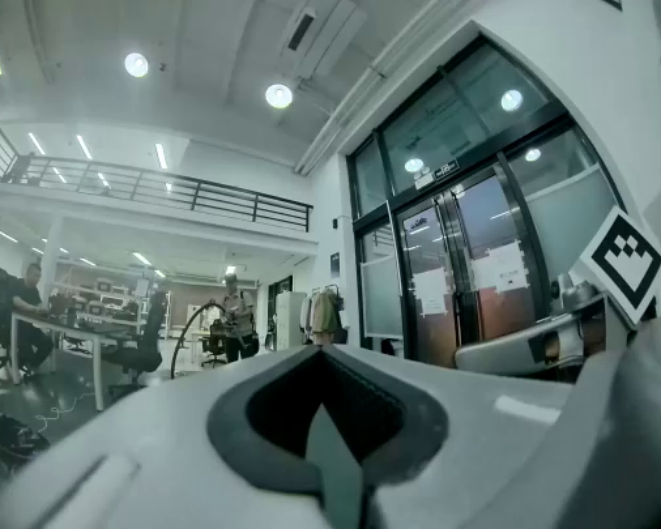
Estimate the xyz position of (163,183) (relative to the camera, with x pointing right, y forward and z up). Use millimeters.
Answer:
(-3197, 2849, 1514)

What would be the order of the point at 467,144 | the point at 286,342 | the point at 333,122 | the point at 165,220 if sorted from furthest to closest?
1. the point at 286,342
2. the point at 333,122
3. the point at 165,220
4. the point at 467,144

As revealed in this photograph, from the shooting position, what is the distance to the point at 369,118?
301.8cm

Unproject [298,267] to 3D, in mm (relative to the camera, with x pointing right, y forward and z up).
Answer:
(-813, 4964, -72)

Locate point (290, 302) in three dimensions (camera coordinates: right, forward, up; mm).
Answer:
(-852, 4175, -828)

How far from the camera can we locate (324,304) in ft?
9.886

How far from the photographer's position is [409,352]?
235.9 cm

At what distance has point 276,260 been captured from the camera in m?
4.743

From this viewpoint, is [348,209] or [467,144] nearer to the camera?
[467,144]

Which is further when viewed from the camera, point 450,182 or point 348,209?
point 348,209

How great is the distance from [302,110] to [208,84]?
234.6cm

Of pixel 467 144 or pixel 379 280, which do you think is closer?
pixel 467 144

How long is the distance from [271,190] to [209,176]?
1.392m

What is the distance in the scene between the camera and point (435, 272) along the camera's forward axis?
2250 mm

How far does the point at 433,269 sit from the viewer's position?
2283 millimetres

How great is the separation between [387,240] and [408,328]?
134.8 cm

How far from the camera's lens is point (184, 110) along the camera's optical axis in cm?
307.0

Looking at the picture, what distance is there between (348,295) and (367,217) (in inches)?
53.44

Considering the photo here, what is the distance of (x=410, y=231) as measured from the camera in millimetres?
2598

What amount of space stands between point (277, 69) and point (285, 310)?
5.239 metres

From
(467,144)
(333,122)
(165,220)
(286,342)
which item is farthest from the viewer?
(286,342)

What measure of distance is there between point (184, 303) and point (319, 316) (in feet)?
18.753

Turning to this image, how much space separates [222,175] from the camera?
3639mm
